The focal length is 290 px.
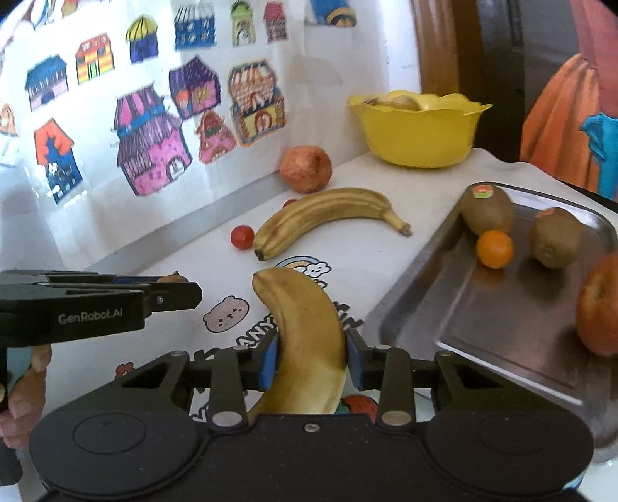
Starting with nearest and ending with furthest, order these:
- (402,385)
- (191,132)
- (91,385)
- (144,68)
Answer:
(402,385) → (91,385) → (144,68) → (191,132)

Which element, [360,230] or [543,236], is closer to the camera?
[543,236]

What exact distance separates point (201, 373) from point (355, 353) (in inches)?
2.27

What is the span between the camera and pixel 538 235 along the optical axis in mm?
189

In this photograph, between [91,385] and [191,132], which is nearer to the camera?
[91,385]

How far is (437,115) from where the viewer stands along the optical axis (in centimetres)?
29.4

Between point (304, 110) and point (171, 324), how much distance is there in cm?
32.4

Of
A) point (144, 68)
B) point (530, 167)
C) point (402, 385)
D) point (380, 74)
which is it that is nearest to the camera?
point (402, 385)

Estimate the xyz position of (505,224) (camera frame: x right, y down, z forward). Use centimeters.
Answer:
(17.4, -3.8, 21.6)

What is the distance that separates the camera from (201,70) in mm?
244

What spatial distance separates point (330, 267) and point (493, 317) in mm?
141

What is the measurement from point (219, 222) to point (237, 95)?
0.16 metres

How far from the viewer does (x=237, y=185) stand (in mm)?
334

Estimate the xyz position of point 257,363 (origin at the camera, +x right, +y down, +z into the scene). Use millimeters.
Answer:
(-19, 34, 96)

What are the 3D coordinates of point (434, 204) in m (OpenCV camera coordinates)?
(0.142, -0.073, 0.309)

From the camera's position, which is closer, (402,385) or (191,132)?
(402,385)

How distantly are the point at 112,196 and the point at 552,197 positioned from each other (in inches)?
19.61

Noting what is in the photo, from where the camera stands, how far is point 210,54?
9.53 inches

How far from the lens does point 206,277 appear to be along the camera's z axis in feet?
0.87

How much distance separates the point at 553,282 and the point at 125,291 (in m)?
0.30

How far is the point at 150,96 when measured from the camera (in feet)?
0.72

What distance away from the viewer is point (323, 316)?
0.450 ft

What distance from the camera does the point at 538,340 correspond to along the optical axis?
0.497 feet
